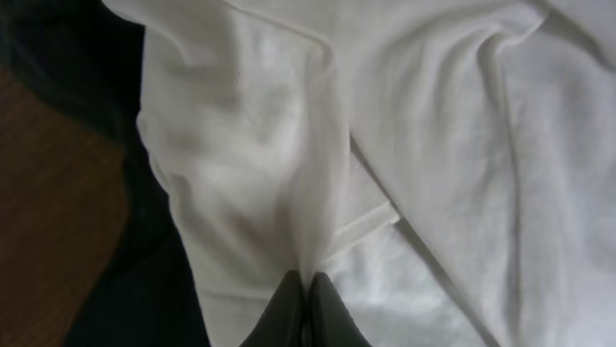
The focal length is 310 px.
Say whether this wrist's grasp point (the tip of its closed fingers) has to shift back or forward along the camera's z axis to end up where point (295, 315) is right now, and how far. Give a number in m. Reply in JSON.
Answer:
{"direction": "back", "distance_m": 0.028}

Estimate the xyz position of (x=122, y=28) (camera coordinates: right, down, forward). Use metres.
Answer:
(-0.073, -0.057, 0.123)

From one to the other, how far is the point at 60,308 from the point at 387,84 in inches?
5.90

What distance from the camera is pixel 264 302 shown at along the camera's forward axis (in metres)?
0.11

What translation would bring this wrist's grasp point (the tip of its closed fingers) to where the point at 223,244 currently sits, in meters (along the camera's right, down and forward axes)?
(-0.028, -0.010, 0.014)

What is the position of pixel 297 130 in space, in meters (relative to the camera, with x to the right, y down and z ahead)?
(-0.003, -0.014, 0.108)

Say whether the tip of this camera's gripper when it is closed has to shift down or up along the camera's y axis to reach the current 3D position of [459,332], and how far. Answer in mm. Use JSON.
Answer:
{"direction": "down", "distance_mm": 18}

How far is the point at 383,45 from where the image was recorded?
10.6 centimetres

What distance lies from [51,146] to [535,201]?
18.5 centimetres

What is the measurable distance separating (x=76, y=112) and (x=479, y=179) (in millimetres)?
156

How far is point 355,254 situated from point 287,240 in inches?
0.93

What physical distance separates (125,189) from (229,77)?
0.06 metres

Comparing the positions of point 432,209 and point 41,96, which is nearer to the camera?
point 432,209

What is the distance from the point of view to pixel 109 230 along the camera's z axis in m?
0.12

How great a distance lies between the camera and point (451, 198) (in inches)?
4.16

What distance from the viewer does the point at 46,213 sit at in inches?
4.92

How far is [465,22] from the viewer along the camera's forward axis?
0.10m

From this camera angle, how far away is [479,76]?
0.347 feet

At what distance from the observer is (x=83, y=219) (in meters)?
0.12

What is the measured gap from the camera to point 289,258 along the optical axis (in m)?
0.11

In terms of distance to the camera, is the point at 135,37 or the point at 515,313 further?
the point at 135,37

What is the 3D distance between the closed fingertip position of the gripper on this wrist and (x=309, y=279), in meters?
0.007

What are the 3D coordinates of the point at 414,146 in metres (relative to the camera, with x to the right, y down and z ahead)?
(0.037, -0.009, 0.106)
